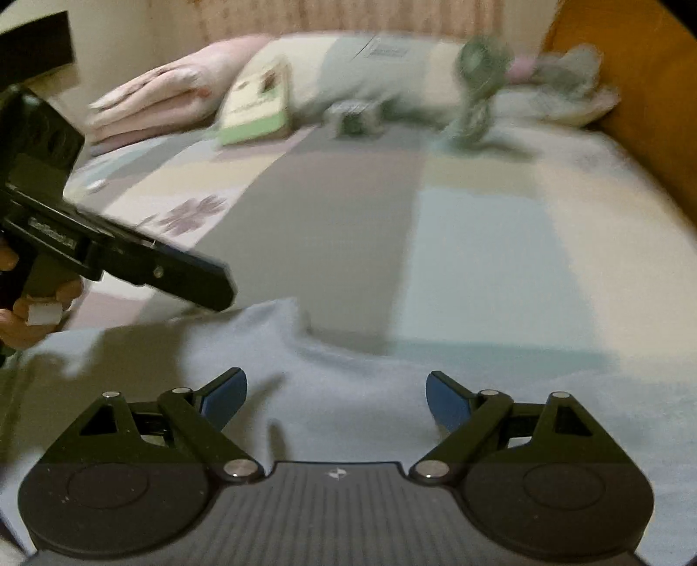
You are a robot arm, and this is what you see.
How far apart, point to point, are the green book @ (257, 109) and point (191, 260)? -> 56.7 centimeters
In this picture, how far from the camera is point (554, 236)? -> 28.3 centimeters
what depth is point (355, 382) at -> 17.9 centimeters
